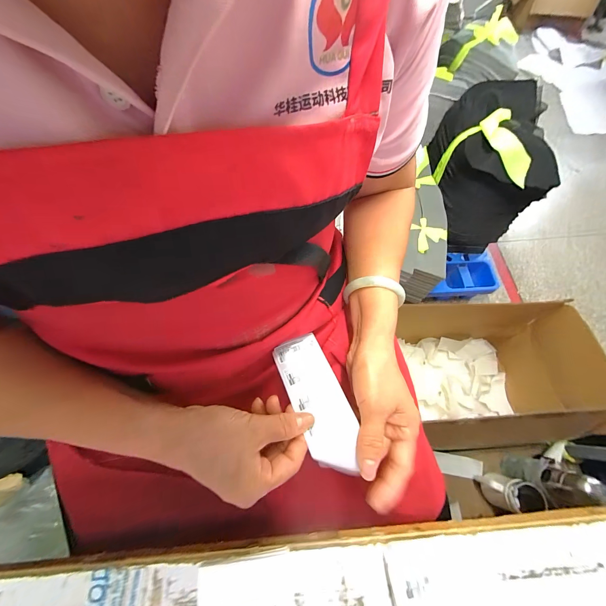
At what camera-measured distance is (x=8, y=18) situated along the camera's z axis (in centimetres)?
9.1

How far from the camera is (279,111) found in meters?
0.16

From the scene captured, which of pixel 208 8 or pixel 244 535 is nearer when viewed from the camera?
pixel 208 8

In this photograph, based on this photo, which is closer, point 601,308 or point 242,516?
point 242,516

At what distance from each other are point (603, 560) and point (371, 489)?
215 mm

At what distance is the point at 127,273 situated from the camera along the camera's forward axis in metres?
0.17

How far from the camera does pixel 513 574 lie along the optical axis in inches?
9.29

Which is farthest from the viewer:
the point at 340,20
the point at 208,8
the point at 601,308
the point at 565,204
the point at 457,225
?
the point at 565,204

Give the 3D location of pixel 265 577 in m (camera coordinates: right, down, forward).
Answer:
(-0.032, 0.238, 0.232)

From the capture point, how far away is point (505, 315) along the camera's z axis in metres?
0.89

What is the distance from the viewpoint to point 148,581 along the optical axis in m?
0.23

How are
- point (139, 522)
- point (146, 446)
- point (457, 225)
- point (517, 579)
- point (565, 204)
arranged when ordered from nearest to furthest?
point (146, 446) → point (517, 579) → point (139, 522) → point (457, 225) → point (565, 204)

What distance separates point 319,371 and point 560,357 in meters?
0.88

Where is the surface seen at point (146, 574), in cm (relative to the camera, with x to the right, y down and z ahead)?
(-13.7, 23.8, 23.4)

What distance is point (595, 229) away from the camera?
130.4 centimetres

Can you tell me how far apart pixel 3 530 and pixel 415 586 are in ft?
2.34

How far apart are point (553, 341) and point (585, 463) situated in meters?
0.35

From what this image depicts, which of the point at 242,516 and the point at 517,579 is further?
the point at 242,516

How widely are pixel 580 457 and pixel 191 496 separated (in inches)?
38.96

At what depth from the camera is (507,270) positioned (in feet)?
4.00

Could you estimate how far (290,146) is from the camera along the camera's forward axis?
159mm

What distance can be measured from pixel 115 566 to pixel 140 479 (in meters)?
0.18

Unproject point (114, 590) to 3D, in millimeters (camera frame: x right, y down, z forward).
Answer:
(-162, 247, 230)
